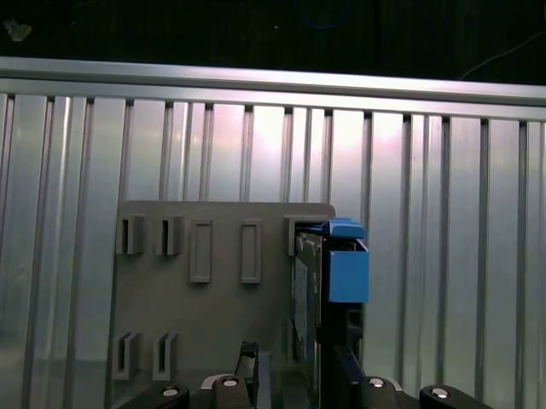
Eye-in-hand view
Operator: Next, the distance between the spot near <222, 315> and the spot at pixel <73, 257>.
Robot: 155 millimetres
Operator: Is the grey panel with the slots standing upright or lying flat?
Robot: The grey panel is standing upright.
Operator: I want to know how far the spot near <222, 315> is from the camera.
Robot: 317 millimetres
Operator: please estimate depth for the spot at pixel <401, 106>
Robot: 336 millimetres
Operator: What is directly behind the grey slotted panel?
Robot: A ribbed metal wall
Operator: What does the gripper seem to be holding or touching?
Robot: It seems to be holding a thin, dark, upright object with a blue part at its top.
